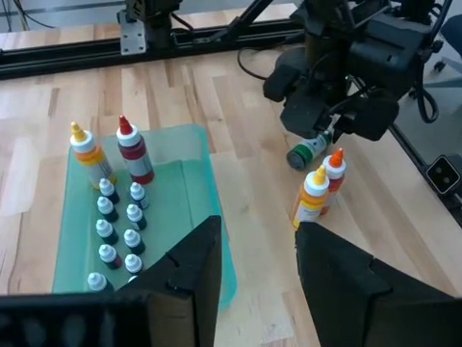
Operator: Guess how far the red-capped bottle at (132,146) is from the lens. [m] A rough figure will do. Return JSON.
Robot: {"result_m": 0.41}
Operator: Would the red-capped bottle at (132,146) make it through a 0.06 metres-wide passage? Return JSON.
Robot: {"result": true}
Operator: Give the 3D distance separating the taller yellow bottle at (89,153) and the red-capped bottle at (132,146). [m] A rough figure will do. Return JSON.
Robot: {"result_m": 0.05}
Operator: Between the shallow translucent teal tray and the taller yellow bottle at (89,153), what's closest to the camera? Return JSON.
Robot: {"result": "taller yellow bottle"}
